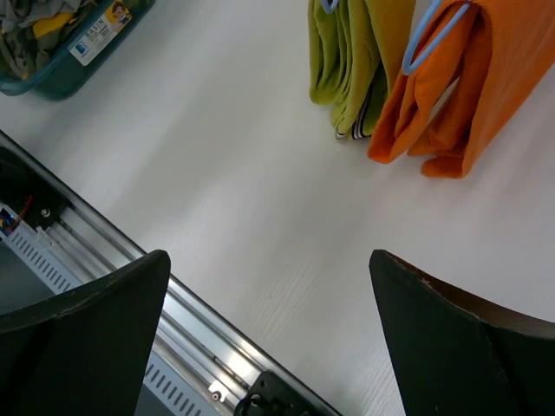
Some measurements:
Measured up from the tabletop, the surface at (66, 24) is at 9 cm.
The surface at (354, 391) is 0 cm above the tabletop.
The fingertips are 30 cm off the tabletop.
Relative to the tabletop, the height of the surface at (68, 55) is 7 cm.
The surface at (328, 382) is 0 cm above the tabletop.
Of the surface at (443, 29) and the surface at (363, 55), the surface at (443, 29) is higher.
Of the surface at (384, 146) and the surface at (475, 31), the surface at (475, 31) is higher.
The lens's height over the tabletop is 45 cm.
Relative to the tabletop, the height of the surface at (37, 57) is 9 cm.
